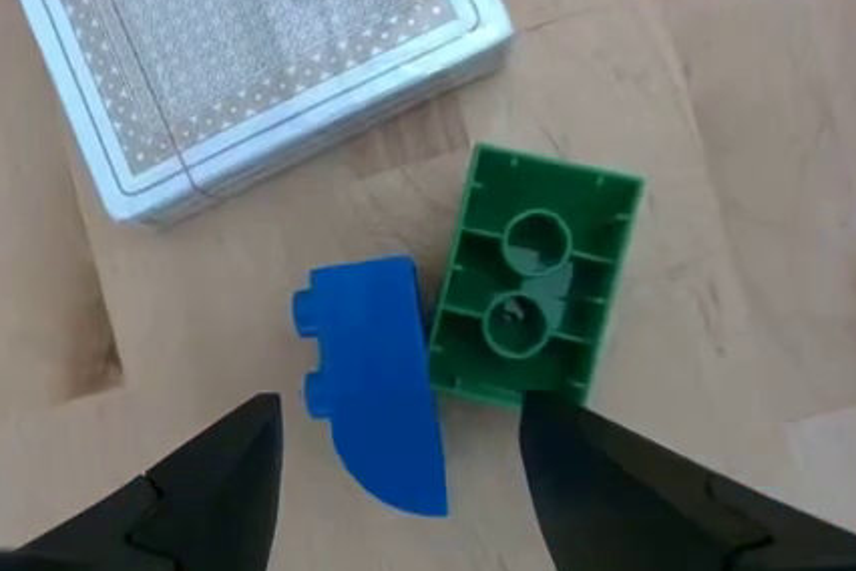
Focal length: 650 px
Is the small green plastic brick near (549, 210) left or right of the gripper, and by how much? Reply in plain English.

Seen from the wrist camera, the small green plastic brick is offset from the fingertips by 3.0 centimeters to the right.

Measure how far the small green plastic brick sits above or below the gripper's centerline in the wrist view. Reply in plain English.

In the gripper frame, the small green plastic brick's up/down displacement from the approach line is 2.9 centimeters up.

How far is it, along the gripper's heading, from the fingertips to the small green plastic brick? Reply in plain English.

Looking down the gripper's axis, the fingertips are behind the small green plastic brick by 2.8 centimeters.

